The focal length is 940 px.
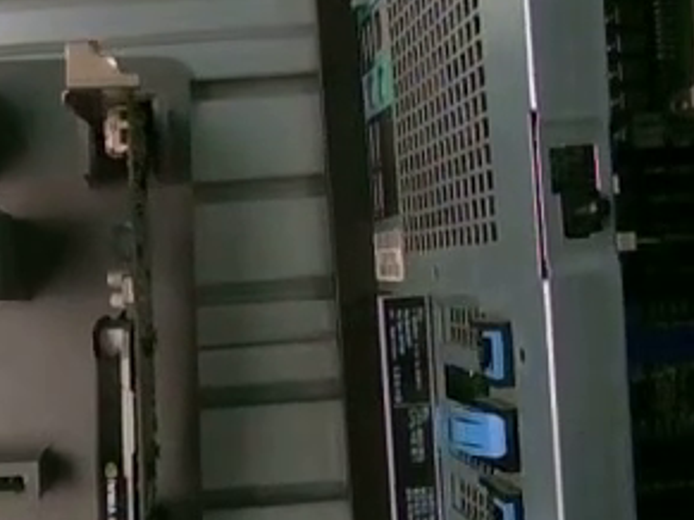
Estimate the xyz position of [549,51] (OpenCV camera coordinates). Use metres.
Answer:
(0.041, -0.043, 0.209)

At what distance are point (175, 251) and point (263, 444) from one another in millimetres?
83

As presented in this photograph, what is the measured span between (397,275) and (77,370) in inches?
4.94

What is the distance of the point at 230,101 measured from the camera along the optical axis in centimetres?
36.5

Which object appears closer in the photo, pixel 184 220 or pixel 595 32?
pixel 595 32

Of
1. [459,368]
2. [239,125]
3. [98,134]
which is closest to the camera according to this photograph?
[98,134]

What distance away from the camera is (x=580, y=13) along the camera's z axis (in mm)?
210

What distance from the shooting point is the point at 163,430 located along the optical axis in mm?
351

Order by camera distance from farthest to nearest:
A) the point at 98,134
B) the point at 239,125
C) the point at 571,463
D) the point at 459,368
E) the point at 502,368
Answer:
the point at 239,125, the point at 459,368, the point at 98,134, the point at 502,368, the point at 571,463

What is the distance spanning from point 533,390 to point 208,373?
172mm

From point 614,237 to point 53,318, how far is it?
0.709ft

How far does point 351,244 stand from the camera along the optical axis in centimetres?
35.5

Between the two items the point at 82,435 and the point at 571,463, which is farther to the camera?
the point at 82,435

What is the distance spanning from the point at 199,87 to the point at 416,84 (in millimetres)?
106

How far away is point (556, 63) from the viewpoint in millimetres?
209

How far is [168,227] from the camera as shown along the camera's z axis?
13.94 inches

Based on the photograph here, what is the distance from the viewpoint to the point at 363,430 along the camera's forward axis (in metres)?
0.356

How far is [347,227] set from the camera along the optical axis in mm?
355

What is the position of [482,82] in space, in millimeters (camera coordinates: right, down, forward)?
(32, -43, 239)

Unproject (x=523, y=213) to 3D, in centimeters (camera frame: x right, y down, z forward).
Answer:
(3.8, -1.0, 21.7)

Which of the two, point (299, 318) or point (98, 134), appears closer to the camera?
point (98, 134)

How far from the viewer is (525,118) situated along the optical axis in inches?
8.32

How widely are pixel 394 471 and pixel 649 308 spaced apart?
112mm
